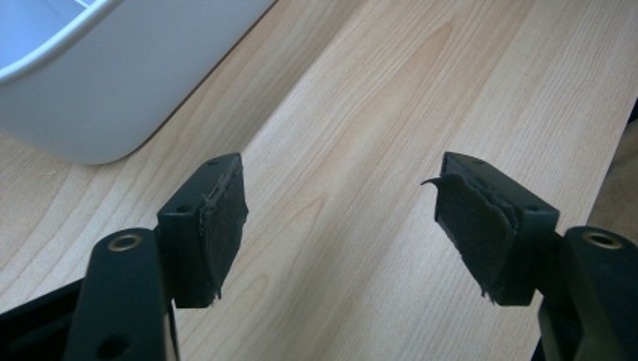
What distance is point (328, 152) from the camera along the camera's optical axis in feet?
0.588

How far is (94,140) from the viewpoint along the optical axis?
0.143 meters

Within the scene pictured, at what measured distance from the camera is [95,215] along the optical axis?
164 mm

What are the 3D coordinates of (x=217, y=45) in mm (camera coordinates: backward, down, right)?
(-176, -73, -55)

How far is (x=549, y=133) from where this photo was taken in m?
0.190

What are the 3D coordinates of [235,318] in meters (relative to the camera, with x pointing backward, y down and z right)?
(-0.153, 0.065, -0.039)

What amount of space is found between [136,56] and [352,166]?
111mm

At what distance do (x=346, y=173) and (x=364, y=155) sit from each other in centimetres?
1.5

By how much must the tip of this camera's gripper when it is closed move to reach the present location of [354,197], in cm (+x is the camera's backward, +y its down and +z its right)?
(-6.5, 1.4, 1.4)

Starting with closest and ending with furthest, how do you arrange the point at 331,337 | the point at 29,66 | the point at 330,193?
the point at 29,66
the point at 331,337
the point at 330,193

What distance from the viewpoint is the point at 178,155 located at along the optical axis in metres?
0.175

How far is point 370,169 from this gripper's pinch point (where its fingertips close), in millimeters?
74

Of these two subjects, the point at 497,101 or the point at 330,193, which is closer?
the point at 330,193

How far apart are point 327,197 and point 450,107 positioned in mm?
92

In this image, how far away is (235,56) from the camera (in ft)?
0.639

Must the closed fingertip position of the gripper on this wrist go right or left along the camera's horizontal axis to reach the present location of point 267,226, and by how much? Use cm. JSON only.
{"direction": "left", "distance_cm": 3.1}

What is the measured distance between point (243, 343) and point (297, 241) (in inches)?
2.08

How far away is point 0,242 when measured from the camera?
158 millimetres

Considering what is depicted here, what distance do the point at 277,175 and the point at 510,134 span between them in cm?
13.6

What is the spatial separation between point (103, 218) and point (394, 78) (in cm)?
17.7

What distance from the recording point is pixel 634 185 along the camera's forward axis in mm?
203

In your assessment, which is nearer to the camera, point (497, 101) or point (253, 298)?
point (253, 298)

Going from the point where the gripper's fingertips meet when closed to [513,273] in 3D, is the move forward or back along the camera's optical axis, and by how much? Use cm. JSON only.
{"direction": "back", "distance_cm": 3.6}

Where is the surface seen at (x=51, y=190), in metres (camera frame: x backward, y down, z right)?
(-0.166, 0.005, -0.137)

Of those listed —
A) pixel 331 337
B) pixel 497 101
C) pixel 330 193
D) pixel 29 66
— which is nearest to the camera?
pixel 29 66

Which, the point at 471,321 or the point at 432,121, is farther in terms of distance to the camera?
the point at 432,121

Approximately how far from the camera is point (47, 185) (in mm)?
167
